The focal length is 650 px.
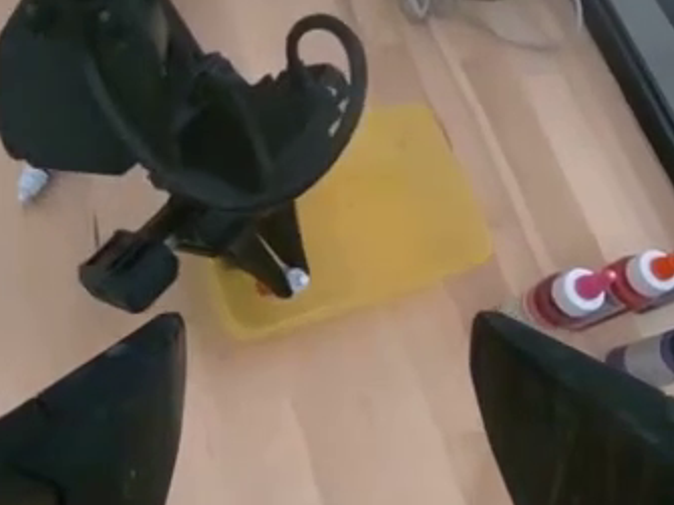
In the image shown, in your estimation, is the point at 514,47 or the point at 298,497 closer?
the point at 298,497

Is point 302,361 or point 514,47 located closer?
point 302,361

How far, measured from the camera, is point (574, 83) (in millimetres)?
606

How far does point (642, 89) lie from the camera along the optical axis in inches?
23.76

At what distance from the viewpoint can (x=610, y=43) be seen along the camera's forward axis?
623 millimetres

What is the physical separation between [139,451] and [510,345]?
0.053 meters

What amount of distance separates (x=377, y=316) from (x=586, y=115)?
281 millimetres

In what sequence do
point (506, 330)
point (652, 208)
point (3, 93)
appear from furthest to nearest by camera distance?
point (652, 208) > point (3, 93) > point (506, 330)

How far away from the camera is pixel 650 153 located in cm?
60.0

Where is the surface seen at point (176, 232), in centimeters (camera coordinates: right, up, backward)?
(-8.3, 1.0, -32.7)

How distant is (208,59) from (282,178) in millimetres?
71

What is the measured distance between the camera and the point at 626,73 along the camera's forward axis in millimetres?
614

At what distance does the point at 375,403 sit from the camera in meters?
0.455

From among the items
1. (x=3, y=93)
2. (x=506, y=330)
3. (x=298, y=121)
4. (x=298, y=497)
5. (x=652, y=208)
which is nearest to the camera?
(x=506, y=330)

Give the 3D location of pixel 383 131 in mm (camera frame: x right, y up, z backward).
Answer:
(36, 98, -532)

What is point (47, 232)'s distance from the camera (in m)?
0.430

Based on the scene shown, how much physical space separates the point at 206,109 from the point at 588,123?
1.366 feet

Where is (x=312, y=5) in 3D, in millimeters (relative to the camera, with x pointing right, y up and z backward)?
(-22, 215, -562)

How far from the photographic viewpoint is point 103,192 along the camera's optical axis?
0.451 meters

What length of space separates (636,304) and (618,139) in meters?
0.200

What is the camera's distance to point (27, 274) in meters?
0.417

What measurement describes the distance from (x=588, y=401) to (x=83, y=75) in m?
0.206
